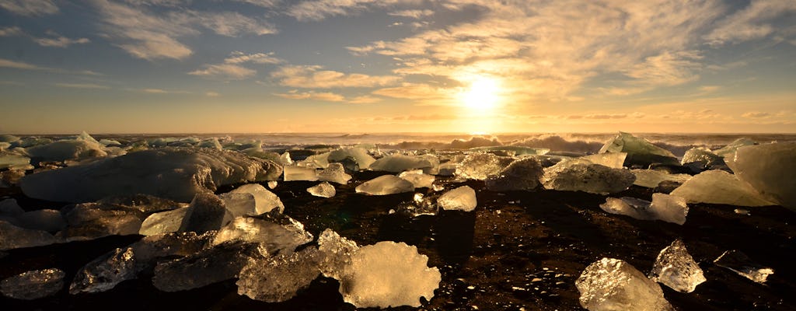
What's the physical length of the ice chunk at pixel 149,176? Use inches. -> Somewhere around 65.3 in.
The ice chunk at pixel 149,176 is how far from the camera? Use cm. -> 270.4 cm, roughly.
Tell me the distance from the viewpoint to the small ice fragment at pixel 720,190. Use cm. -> Looks like 244.6 cm.
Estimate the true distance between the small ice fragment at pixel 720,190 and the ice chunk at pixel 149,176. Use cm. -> It's about 343.7 cm.
